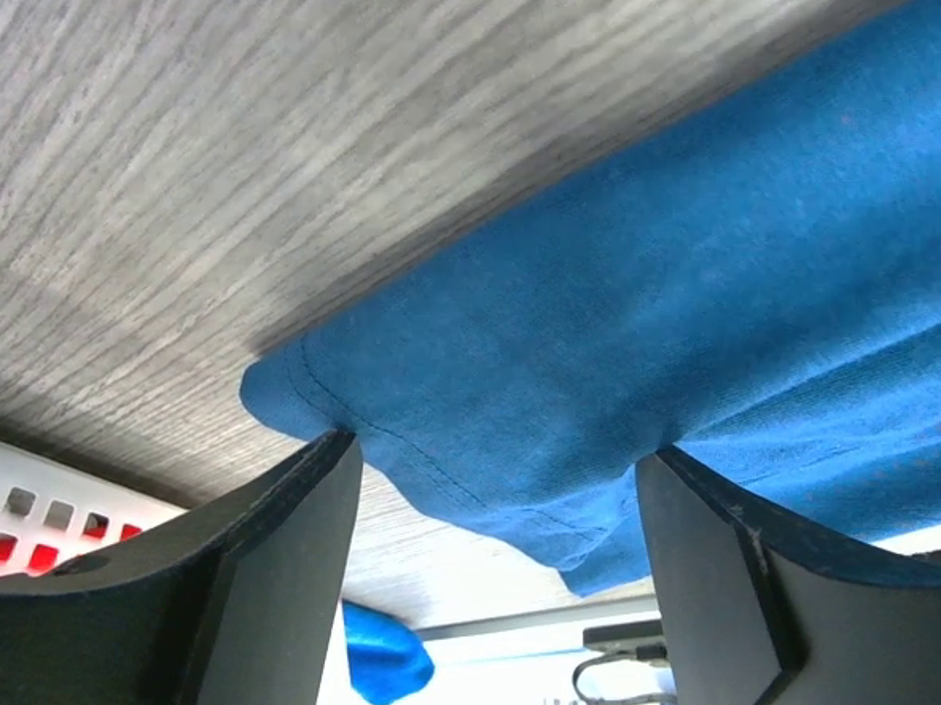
sideways move needed to align with the cloth at x=387, y=658, in centimetres?
left 7.3 cm
How far does the hand need to go straight ahead to be even with the cloth at x=387, y=658, in centimetres?
approx. 2.6 cm
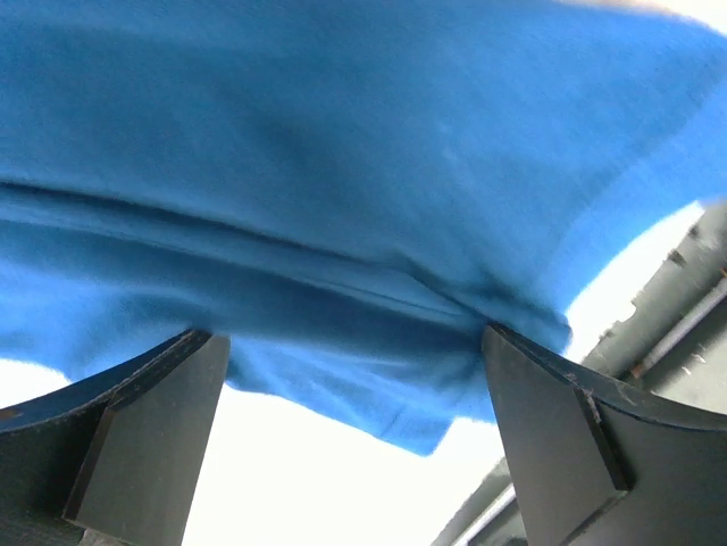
sideways move needed to align with the blue t-shirt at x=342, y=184, in centimetres?
left 0.2 cm
How far does the hand need to go straight ahead to be even with the blue t-shirt, in centimetres?
approx. 1.1 cm
